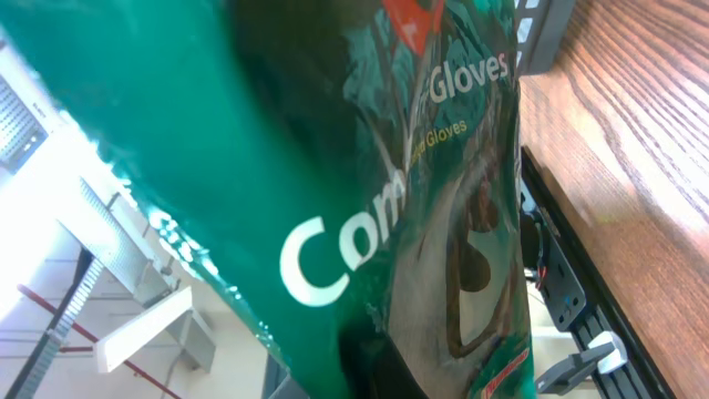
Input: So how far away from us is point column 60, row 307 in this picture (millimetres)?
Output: approximately 1987 mm
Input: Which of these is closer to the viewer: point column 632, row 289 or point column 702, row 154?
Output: point column 702, row 154
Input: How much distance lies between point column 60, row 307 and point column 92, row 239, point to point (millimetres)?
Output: approximately 429 mm
